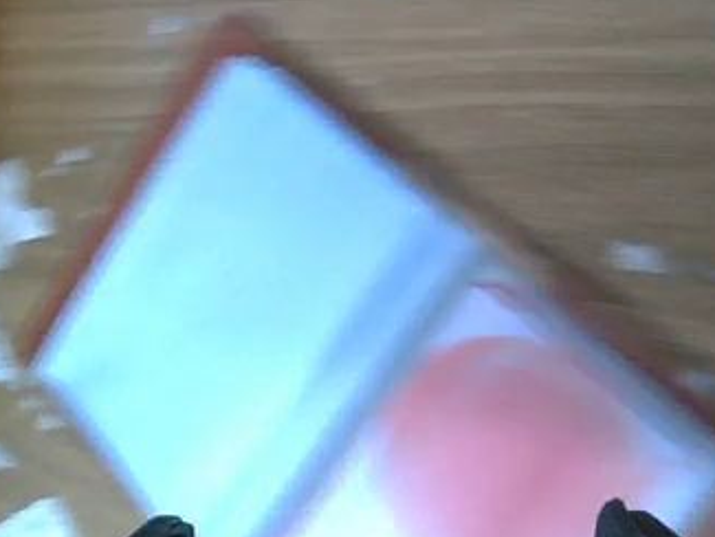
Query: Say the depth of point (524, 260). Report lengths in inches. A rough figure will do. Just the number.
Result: 7
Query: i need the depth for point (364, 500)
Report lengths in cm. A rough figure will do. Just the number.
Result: 18
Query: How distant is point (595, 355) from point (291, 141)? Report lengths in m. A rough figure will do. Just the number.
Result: 0.08
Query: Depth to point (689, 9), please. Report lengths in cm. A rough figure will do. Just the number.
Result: 16
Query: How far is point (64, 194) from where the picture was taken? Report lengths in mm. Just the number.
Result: 228
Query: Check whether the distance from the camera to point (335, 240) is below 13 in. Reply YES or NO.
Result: YES.
